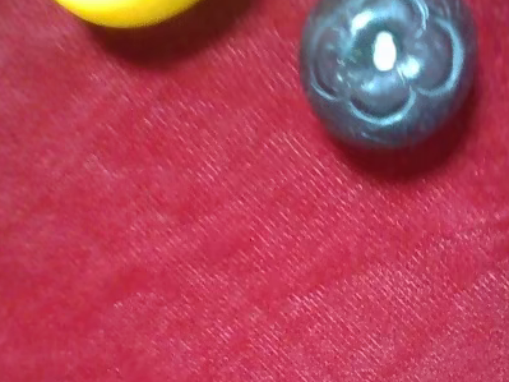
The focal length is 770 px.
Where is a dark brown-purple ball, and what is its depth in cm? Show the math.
Position in the image: (387, 50)
Edge pixels: (300, 67), (473, 67)
Apparent size = 473 - 300 = 173 px
True size ≈ 5.5 cm
Depth = focal length * true size / apparent size = 770 * 5.5 / 173 = 24.5 cm
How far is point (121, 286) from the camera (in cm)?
32.4
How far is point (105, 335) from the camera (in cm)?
33.1
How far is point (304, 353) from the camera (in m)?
0.32
